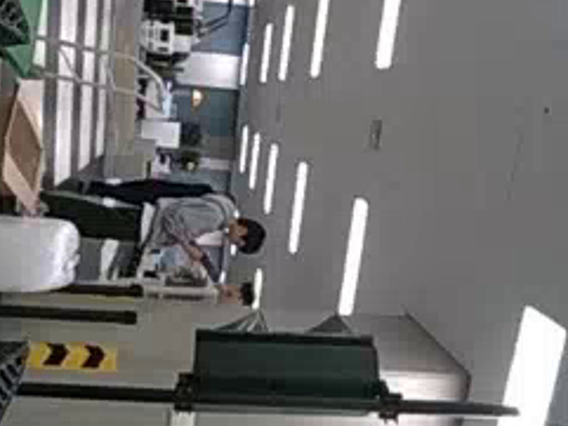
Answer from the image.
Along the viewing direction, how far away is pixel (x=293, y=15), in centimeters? 819.1 centimeters.
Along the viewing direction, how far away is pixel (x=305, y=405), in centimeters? 190.6 centimeters.
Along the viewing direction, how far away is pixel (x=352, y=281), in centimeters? 476.5 centimeters.
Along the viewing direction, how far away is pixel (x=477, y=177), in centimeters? 301.1 centimeters.
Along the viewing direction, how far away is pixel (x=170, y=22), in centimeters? 876.7 centimeters.
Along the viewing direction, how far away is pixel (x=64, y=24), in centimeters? 393.2 centimeters.
